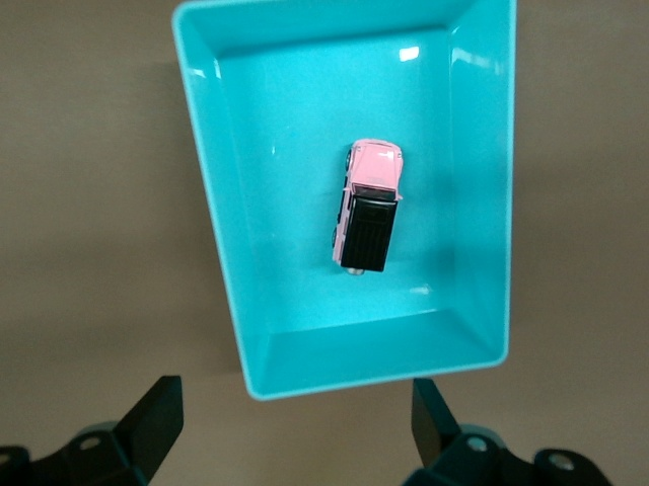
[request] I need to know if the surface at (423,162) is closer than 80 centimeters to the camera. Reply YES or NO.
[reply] YES.
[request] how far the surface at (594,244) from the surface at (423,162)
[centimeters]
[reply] approx 22.8 centimeters
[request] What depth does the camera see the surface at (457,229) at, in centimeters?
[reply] Looks like 40.6 centimeters.
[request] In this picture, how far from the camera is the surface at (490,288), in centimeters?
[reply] That's 35.3 centimeters.
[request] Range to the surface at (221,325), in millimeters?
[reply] The surface at (221,325) sits about 434 millimeters away.
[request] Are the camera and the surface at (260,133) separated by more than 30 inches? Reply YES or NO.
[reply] NO.
